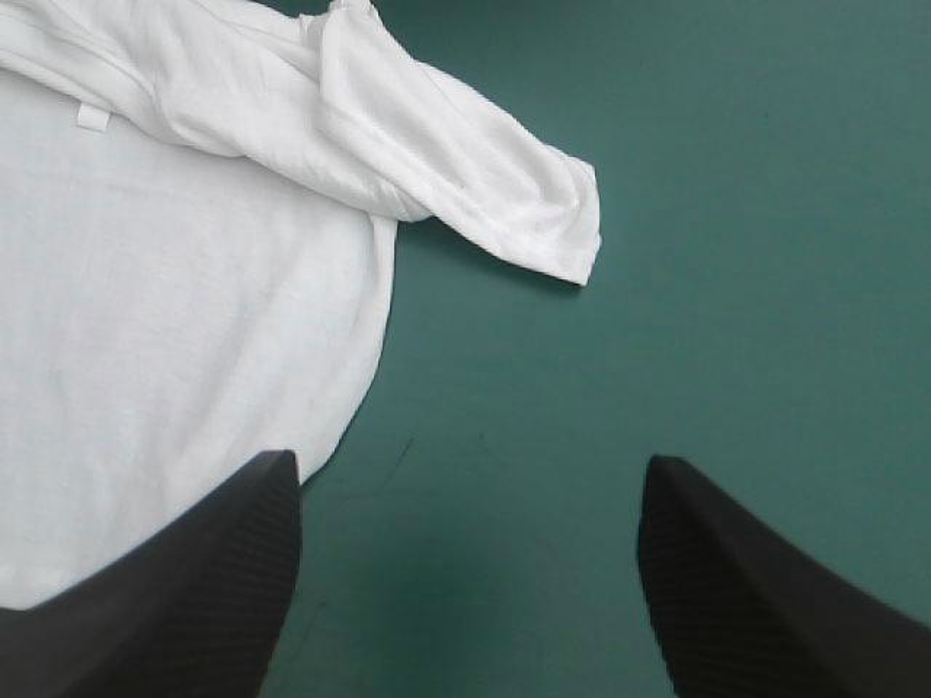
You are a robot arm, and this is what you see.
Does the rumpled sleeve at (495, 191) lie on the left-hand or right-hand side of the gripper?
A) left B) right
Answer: B
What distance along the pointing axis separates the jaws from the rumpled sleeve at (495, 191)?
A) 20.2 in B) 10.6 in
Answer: B
